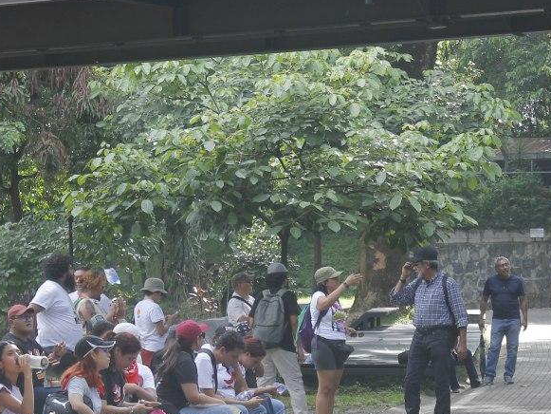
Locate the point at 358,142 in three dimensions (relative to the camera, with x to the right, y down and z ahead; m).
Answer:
(1.15, -0.89, 20.30)

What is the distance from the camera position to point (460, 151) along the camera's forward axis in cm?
2116

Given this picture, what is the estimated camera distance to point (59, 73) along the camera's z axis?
100ft

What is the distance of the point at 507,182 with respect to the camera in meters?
54.4

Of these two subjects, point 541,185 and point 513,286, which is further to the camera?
point 541,185

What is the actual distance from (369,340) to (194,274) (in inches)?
422

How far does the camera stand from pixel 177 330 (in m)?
12.1

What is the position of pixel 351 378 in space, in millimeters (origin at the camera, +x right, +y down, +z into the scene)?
(1048, 2371, 20058)

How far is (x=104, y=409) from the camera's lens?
34.6ft

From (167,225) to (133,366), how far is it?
9.98m

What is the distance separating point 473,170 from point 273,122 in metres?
3.14

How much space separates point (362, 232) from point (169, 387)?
9518 mm

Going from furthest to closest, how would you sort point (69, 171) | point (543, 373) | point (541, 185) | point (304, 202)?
point (541, 185)
point (69, 171)
point (543, 373)
point (304, 202)

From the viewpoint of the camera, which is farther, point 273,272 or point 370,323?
point 370,323

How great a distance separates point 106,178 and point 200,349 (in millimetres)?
8818

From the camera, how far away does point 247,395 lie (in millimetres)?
13072

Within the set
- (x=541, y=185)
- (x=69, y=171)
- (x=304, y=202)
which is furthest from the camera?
(x=541, y=185)

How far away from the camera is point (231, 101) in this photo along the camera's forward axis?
74.8ft

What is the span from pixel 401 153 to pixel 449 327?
6272 mm

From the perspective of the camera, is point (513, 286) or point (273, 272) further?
point (513, 286)

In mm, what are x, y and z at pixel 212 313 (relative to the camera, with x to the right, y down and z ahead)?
(-1308, 2238, 30591)

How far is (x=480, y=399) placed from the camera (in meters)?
18.8

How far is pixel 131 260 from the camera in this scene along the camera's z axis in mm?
27482
